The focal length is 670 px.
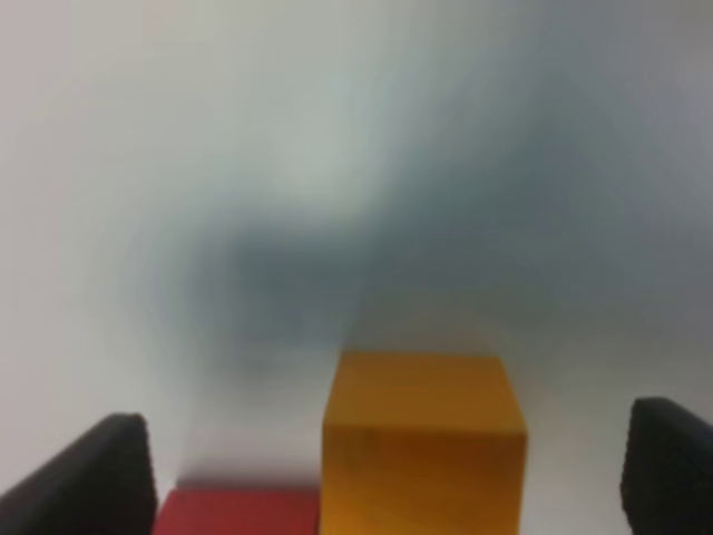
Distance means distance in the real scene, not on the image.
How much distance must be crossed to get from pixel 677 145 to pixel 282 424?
11.1 centimetres

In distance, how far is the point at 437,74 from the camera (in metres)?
0.145

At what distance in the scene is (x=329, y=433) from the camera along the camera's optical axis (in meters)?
0.122

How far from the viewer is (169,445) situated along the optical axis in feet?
0.564

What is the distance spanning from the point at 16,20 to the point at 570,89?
0.408ft

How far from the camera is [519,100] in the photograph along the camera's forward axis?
14.5 centimetres

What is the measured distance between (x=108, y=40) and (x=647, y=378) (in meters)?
0.144

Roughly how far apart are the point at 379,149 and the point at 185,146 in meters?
0.045

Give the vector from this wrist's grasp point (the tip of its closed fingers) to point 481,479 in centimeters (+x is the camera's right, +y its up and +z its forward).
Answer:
(1.8, -0.7, 0.1)

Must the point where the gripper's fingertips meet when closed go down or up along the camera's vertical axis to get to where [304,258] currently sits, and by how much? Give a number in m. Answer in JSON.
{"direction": "up", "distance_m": 0.034}

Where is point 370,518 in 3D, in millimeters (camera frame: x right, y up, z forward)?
(3, -45, 124)

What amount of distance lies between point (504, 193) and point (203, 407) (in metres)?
0.091

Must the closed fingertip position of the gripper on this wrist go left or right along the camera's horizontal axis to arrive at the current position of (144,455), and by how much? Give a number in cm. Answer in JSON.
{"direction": "left", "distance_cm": 4.1}

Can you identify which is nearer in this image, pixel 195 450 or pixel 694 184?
pixel 694 184

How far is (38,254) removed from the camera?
0.166m

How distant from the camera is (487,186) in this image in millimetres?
150

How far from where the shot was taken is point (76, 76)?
15.5 centimetres

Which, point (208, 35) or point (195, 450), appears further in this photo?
point (195, 450)

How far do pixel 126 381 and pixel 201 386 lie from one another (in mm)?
19

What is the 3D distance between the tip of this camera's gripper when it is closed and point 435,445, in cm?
1.0

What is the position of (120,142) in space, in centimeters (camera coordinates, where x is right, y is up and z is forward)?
(-5.4, 3.0, 15.7)

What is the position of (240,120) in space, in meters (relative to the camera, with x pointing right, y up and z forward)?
(-0.026, 0.034, 0.153)

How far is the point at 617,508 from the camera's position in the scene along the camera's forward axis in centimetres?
16.2

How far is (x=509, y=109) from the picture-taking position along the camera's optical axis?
0.146m
